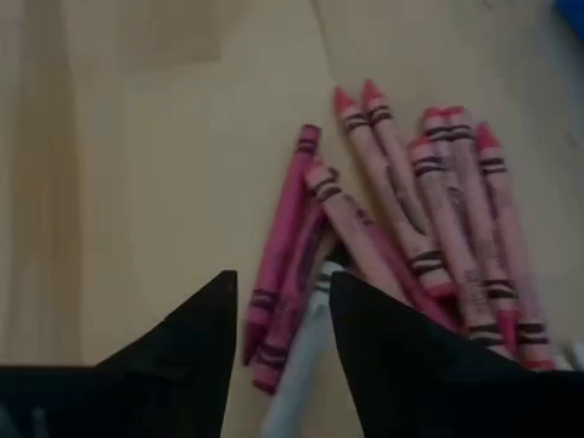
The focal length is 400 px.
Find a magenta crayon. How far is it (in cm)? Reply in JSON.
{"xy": [275, 347], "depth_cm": 12.9}
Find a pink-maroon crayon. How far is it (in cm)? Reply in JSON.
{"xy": [288, 214], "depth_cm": 14.3}
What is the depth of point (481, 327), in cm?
12.1
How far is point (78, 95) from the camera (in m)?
0.174
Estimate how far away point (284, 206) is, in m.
0.145
